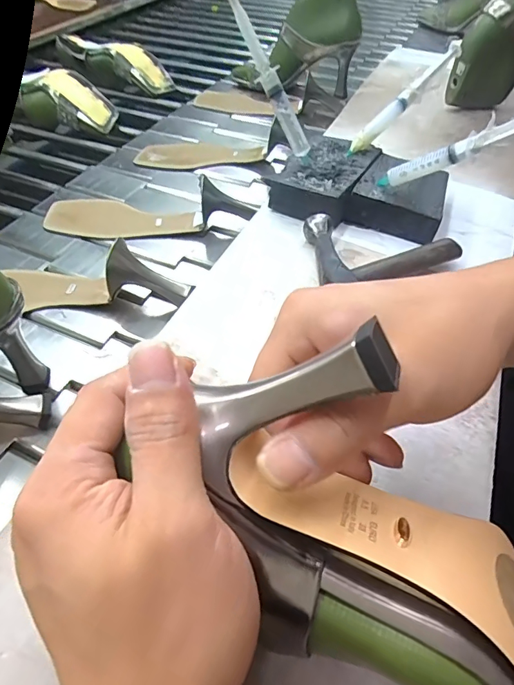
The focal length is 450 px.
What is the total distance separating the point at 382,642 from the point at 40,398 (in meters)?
0.29

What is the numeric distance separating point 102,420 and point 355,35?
0.85 meters

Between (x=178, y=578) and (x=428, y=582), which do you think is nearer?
(x=178, y=578)

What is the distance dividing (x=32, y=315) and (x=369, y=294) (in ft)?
1.20

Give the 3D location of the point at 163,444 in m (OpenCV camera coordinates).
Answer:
(-0.029, 0.032, 0.141)

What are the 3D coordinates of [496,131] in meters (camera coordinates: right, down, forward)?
(0.186, -0.164, 0.349)

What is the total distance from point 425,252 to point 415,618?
12.22 inches

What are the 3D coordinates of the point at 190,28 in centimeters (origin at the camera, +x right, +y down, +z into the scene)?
(-17.4, -82.1, 117.5)

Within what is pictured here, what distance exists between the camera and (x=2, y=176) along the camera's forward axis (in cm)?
63.7

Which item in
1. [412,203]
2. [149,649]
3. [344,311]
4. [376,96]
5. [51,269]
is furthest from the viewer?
[376,96]

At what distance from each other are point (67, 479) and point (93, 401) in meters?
0.03

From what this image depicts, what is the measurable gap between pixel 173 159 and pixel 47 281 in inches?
11.43

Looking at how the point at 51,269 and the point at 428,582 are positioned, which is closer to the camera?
the point at 428,582

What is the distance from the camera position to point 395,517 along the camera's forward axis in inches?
6.92

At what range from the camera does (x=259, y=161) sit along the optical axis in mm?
645

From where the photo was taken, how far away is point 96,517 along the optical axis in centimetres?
13.7

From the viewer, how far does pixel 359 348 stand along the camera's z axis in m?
0.14

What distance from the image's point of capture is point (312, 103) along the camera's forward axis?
75.9 cm

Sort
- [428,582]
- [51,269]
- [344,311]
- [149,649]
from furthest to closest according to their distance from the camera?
[51,269] > [344,311] > [428,582] > [149,649]

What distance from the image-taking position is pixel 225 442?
0.539 feet

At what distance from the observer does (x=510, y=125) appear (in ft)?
1.13

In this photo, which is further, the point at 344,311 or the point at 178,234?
the point at 178,234

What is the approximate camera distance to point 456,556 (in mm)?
171
